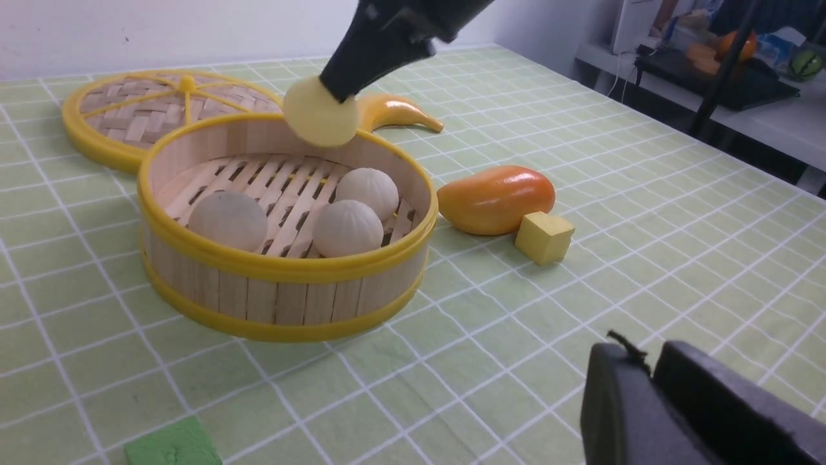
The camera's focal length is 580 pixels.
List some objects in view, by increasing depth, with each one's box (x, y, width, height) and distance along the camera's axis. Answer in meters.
bamboo steamer basket: [138, 114, 300, 228], 0.369 m
yellow cube block: [515, 212, 60, 53], 0.515 m
woven bamboo steamer lid: [63, 70, 219, 104], 0.542 m
yellow banana: [356, 94, 87, 38], 0.676 m
black tray: [635, 50, 165, 61], 1.144 m

